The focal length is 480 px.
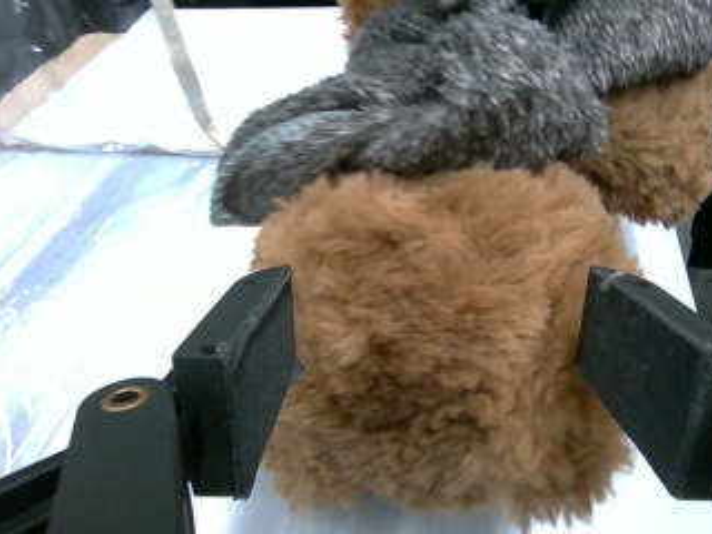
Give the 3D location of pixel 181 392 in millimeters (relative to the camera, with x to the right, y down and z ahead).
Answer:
(-24, 18, 69)

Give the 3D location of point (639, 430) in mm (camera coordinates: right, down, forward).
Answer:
(48, 28, 78)

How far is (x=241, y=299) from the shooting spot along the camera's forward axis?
0.086 meters

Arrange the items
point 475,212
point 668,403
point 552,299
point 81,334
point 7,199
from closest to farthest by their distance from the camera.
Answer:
point 668,403 < point 552,299 < point 475,212 < point 81,334 < point 7,199

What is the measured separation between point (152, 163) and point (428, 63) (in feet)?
0.899

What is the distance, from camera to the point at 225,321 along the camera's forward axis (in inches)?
3.07

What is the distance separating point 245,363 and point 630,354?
65mm

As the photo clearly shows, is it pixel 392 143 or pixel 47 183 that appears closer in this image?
pixel 392 143

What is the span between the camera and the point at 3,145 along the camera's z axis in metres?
0.409

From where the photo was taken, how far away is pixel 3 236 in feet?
1.107

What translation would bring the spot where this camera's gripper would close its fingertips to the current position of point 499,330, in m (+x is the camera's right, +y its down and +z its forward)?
(0.015, 0.008, 0.002)

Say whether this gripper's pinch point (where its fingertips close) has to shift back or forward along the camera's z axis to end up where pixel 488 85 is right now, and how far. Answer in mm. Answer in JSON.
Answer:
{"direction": "forward", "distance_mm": 27}

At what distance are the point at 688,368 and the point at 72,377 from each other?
275 mm

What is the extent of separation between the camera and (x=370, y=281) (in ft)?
0.409

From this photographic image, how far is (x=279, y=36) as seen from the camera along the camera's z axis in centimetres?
47.8

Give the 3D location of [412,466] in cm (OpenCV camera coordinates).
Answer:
(1.5, 5.3, 12.6)

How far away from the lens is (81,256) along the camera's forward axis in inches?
12.38

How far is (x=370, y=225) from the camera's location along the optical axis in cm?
12.5

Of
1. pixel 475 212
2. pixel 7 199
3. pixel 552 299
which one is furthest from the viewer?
pixel 7 199

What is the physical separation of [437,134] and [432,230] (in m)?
0.036

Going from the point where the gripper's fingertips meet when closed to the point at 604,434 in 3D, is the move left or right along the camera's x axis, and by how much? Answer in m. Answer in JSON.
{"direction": "right", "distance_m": 0.032}

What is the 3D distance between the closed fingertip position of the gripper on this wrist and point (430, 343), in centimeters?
1.3

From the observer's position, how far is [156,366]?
0.255m

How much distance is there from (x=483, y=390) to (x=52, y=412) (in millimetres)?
225

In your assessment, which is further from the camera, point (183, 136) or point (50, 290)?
point (183, 136)

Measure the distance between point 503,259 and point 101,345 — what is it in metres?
0.231

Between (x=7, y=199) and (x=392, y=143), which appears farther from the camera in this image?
(x=7, y=199)
